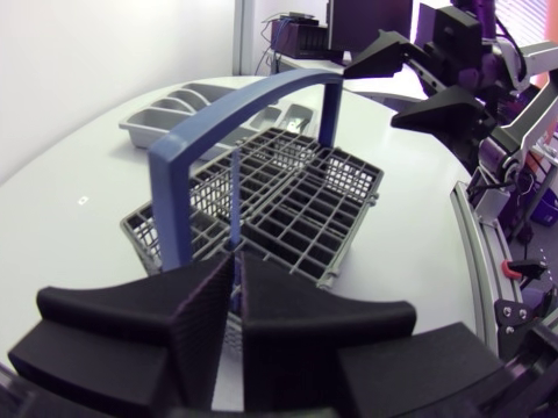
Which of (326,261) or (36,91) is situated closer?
(326,261)

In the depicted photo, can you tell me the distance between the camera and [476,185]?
381 mm

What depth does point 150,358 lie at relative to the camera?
36 millimetres

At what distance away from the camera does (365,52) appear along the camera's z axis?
0.703 ft

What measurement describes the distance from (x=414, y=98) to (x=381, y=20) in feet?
1.75

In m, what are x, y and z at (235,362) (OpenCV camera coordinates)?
(-0.038, 0.148, 0.219)

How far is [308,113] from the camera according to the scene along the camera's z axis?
0.60m

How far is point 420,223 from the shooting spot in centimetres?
39.5

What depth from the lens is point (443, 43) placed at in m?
0.18

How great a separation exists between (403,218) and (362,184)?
0.633ft

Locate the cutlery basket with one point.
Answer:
(274, 203)

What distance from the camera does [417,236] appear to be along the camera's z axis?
1.221 feet

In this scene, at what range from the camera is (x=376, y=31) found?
112.9 cm

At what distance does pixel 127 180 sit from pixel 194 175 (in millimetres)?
245

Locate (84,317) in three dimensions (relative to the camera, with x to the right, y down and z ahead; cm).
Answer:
(-3.5, 2.1, 3.5)

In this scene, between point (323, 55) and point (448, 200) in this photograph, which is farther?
point (323, 55)

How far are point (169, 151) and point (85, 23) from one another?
2.254 ft

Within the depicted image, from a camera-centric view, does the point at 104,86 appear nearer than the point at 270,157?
No
